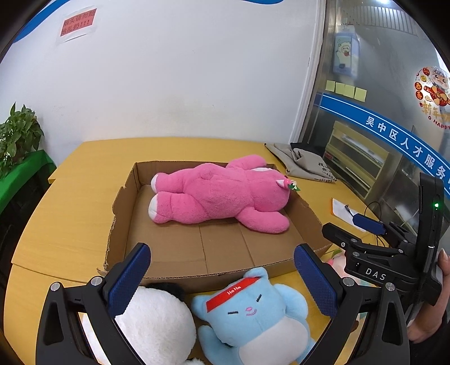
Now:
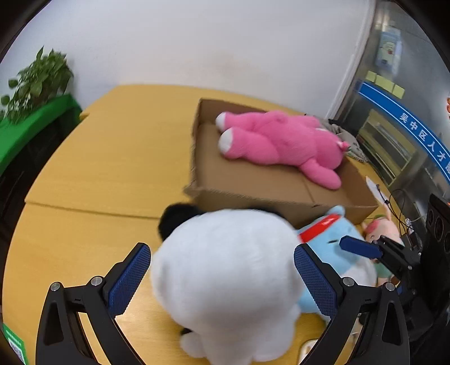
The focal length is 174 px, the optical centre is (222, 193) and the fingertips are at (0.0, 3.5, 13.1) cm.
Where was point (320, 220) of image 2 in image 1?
[228, 287]
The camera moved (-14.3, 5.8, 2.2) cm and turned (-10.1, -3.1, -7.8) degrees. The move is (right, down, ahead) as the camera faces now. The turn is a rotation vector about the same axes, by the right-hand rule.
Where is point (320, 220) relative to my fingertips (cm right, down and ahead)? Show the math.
In image 1: (228, 287)
Lens distortion: too large to triangulate
Estimated depth ≈ 23.6 cm
Right of the camera ≈ 15.1 cm
Down from the camera ≈ 4.1 cm
Offset = (right, down, depth) - fingertips = (15.1, 4.1, 23.6) - (0.0, 3.5, 13.1) = (15.1, 0.6, 10.5) cm
Is that point where the fingertips would close? no
